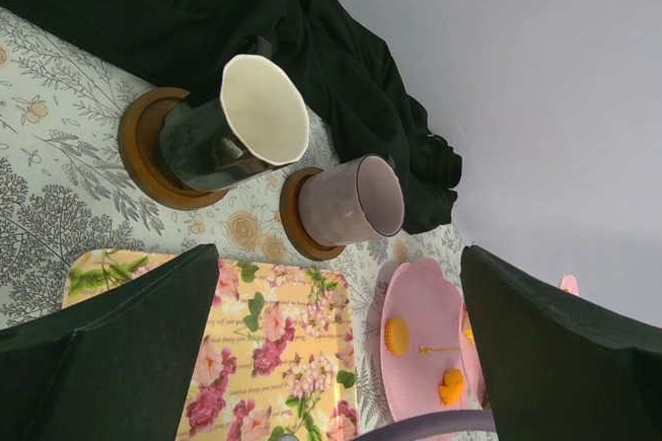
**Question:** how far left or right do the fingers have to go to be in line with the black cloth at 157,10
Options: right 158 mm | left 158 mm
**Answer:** left 158 mm

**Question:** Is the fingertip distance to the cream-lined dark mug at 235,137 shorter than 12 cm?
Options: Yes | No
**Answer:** No

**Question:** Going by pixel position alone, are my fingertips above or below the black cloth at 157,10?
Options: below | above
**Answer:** below

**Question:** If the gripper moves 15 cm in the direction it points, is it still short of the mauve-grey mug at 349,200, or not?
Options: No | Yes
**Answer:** Yes

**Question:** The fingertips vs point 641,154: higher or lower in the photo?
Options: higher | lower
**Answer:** lower

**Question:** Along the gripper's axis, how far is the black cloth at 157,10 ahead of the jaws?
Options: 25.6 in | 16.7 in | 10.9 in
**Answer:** 10.9 in

